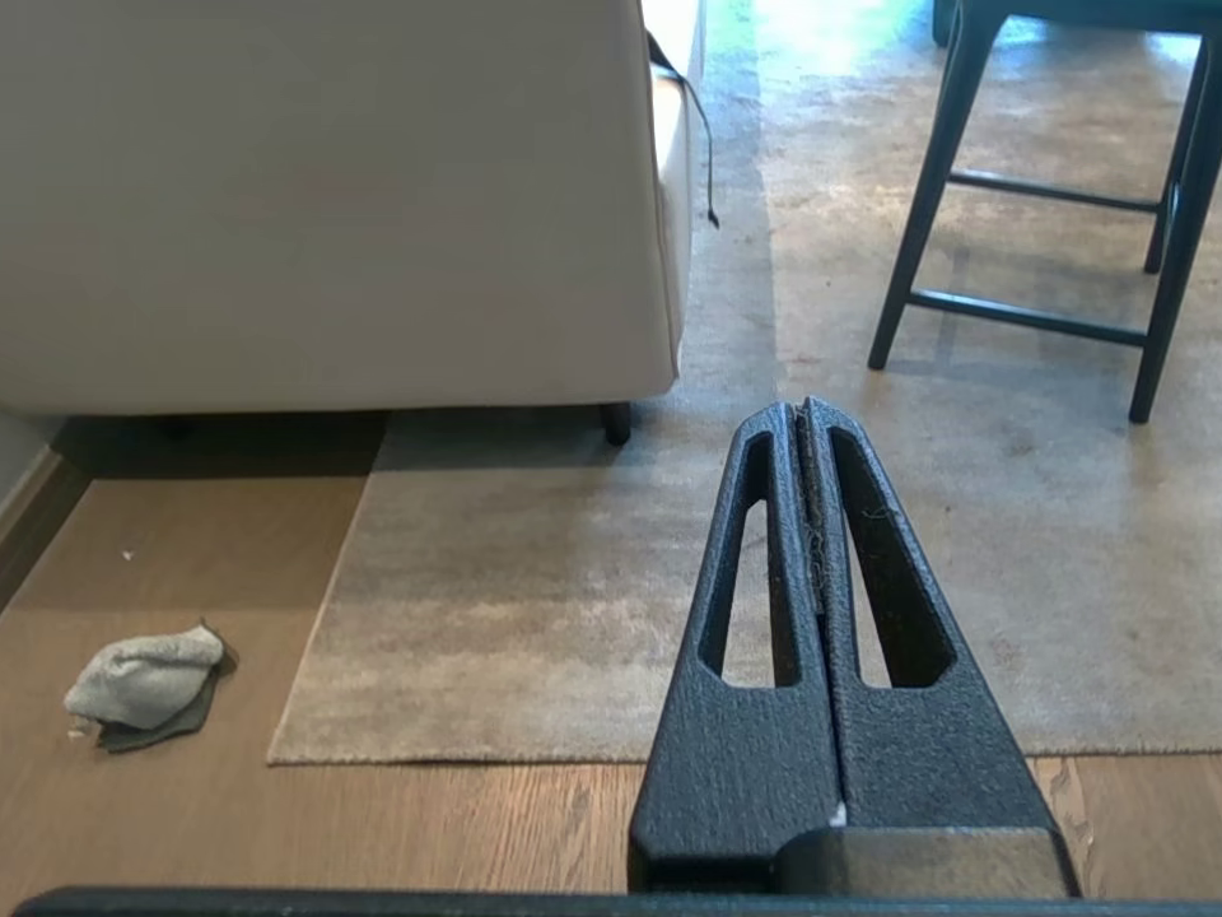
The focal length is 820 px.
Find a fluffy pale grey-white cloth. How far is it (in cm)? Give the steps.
Location: (143, 676)
Opposite edges: (137, 637), (154, 726)
Size in pixels = √((154 − 137)² + (726 − 637)²) = 91 px
Physical size ≈ 9.8 cm
Distance = focal length × physical size / size in pixels = 820 × 9.8 / 91 = 88.3 cm
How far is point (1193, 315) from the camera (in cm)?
127.0
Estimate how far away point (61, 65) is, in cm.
68.5
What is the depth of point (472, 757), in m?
0.856
